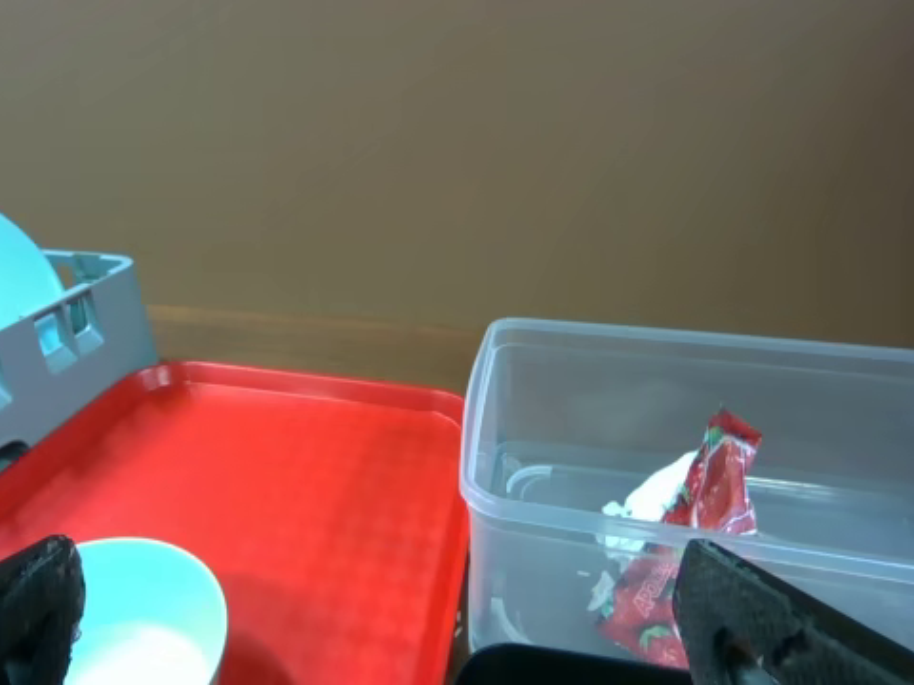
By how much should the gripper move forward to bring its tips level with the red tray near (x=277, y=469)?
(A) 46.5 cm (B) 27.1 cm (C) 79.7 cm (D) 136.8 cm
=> (B) 27.1 cm
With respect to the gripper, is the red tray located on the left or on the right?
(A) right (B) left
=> (B) left
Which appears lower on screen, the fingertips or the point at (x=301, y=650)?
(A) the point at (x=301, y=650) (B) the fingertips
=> (A) the point at (x=301, y=650)
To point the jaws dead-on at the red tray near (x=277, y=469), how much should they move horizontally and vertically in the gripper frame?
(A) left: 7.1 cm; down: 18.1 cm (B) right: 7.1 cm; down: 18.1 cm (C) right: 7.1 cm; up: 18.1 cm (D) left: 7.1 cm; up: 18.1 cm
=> (A) left: 7.1 cm; down: 18.1 cm
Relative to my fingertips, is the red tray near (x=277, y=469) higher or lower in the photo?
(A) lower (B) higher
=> (B) higher
